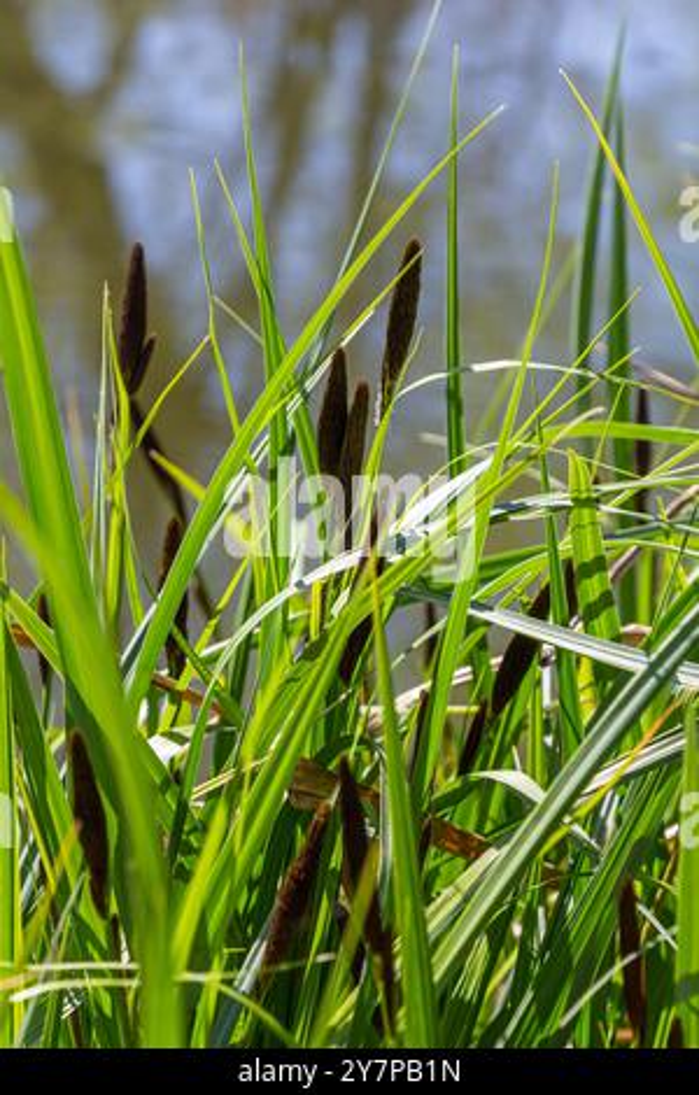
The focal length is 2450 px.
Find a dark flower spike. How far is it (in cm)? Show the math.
Position in the image: (355, 879)
Opposite edges: (341, 758), (392, 1026)
Apparent size = √((392 - 341)² + (1026 - 758)²) = 273 px
Real size ≈ 6.2 cm
Distance from the camera = focal length × real size / apparent size = 2450 × 6.2 / 273 = 55.6 cm
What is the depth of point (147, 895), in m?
0.517
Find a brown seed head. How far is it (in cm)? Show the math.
Position in the image: (89, 821)
Opposite edges: (75, 730), (106, 916)
Apparent size = √((106 - 75)² + (916 - 730)²) = 189 px
Real size ≈ 4.4 cm
Distance from the camera = focal length × real size / apparent size = 2450 × 4.4 / 189 = 57.0 cm
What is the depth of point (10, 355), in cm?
60.6
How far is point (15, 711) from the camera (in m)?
0.651
